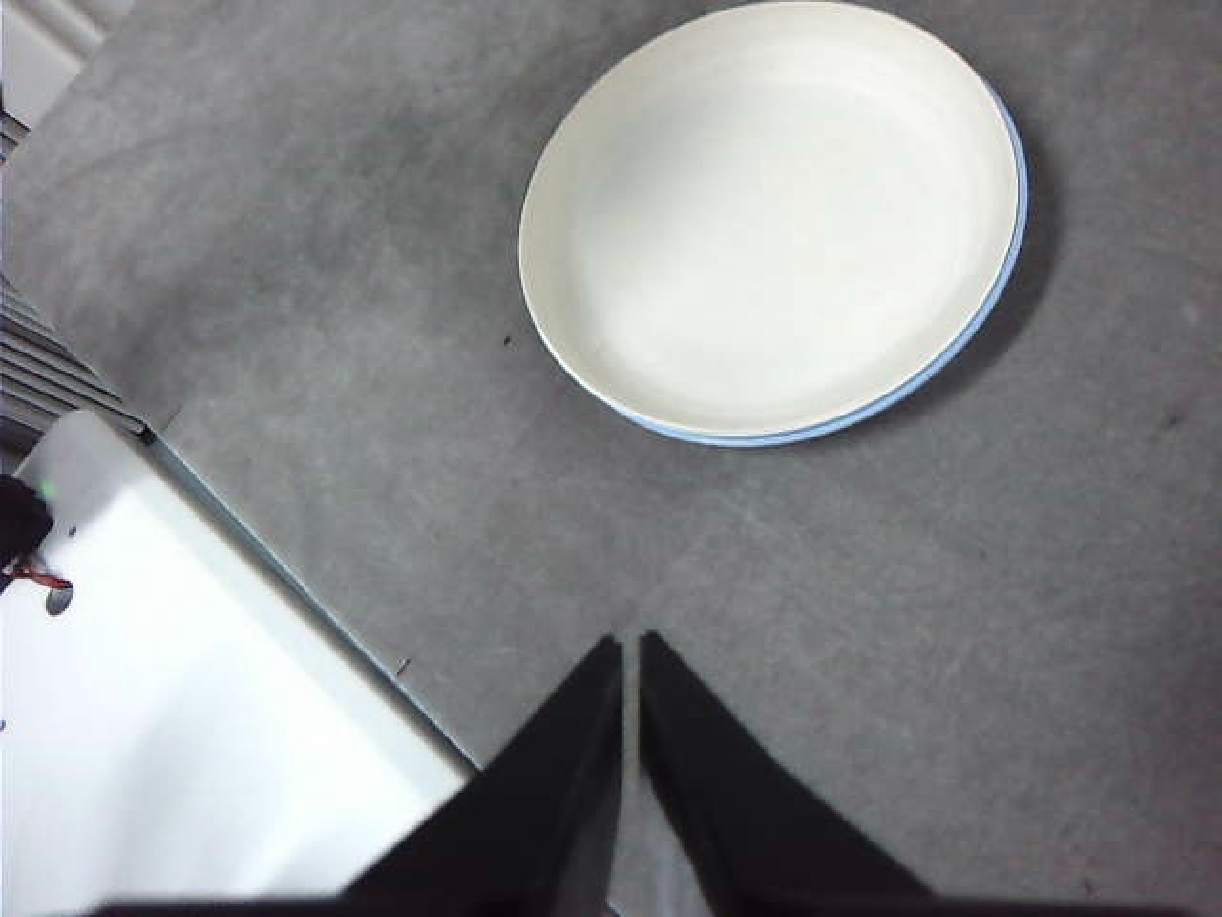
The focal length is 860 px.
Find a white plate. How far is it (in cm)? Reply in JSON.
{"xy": [774, 213], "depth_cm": 38.2}
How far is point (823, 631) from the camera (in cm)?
31.7
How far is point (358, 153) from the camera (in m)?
0.503
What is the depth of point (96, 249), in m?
0.565
